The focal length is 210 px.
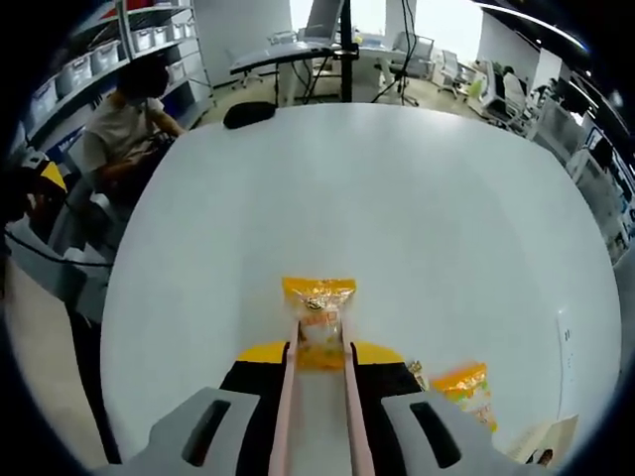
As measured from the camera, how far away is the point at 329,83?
2399mm

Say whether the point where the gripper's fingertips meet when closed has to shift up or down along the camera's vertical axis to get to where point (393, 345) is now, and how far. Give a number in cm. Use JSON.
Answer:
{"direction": "down", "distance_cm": 1.9}

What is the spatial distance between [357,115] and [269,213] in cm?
25.0

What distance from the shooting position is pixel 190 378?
12.2 cm

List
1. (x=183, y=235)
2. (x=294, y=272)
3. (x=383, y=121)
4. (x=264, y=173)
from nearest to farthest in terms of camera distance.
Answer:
1. (x=294, y=272)
2. (x=183, y=235)
3. (x=264, y=173)
4. (x=383, y=121)

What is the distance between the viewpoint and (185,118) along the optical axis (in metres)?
1.94

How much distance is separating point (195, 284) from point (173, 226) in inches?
3.58

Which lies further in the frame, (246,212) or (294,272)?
(246,212)

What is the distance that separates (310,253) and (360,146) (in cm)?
17.3

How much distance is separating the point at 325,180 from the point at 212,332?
187 millimetres

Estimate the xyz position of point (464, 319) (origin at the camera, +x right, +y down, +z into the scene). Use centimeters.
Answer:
(12.2, 6.4, 13.9)

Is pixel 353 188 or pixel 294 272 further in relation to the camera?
pixel 353 188

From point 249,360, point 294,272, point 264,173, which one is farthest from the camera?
point 264,173

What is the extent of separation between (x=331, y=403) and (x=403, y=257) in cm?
13.1

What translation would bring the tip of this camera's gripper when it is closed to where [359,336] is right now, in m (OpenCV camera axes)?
(0.017, 0.012, 0.014)

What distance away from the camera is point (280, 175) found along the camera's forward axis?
0.759 feet

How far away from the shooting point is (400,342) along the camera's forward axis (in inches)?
5.37

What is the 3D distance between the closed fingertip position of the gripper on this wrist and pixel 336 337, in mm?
7

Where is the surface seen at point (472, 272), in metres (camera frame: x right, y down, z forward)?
(0.144, 0.026, 0.160)

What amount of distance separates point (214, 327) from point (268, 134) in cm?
27.7

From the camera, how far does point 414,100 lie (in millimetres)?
1978

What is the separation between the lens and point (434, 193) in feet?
0.69

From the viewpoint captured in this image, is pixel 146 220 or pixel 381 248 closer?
pixel 381 248

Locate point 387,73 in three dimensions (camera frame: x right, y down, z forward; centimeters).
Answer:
(56.5, -146.4, 128.0)

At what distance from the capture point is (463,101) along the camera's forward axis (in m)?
2.42

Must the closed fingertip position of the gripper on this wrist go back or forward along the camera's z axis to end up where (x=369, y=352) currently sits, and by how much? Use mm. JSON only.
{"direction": "back", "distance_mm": 41}

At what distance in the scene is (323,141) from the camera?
26.6cm
